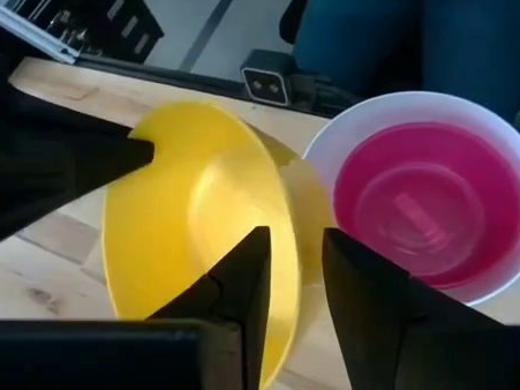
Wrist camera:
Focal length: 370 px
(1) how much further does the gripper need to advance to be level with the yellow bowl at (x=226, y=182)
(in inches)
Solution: 3.2 inches
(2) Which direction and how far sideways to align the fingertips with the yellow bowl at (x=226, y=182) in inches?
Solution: left: 1.2 inches
